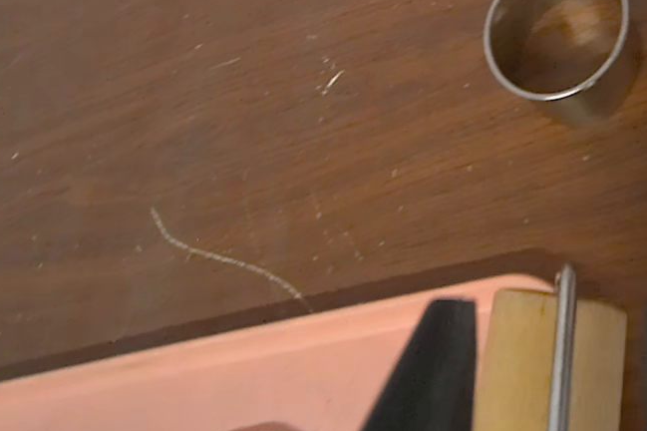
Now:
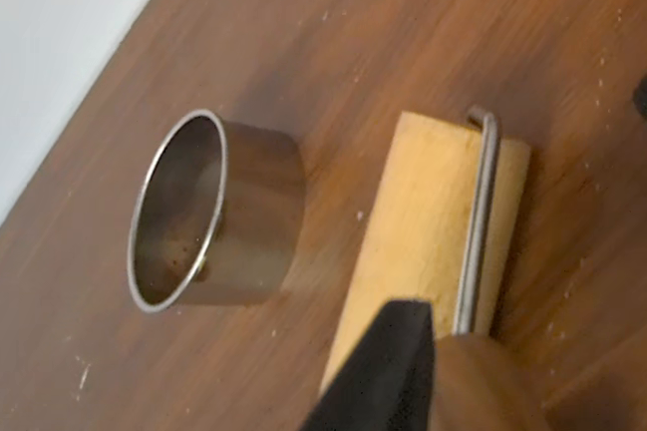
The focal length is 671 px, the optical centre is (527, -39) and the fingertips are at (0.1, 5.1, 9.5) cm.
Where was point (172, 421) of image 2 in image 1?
[450, 166]
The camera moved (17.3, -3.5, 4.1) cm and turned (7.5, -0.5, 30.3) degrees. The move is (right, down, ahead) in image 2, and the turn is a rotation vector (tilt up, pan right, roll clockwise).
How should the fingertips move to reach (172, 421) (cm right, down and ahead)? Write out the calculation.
Same point in image 1: (450, 166)
Lens distortion: small
Corrected for the turn = (450, 166) rotated by (-7.5, 0.5, -30.3) degrees = (595, 273)
Disparity in x = 595 - 172 = 423 px
Pixels from centre = 595 - 527 = 68 px
Depth = (focal length × move right - pixels from centre × move ahead) / disparity = (671 × 17.3 - 68 × 4.1) / 423 = (11608.3 - 278.8) / 423 = 11329.5 / 423 = 26.8 cm
Right of the camera ≈ -14.4 cm
Down from the camera ≈ 17.2 cm
Offset = (right, down, depth) - fingertips = (-14.4, 17.2, 26.8) - (0.1, 5.1, 9.5) = (-14.5, 12.1, 17.3) cm
Would the fingertips close on that exact spot? no
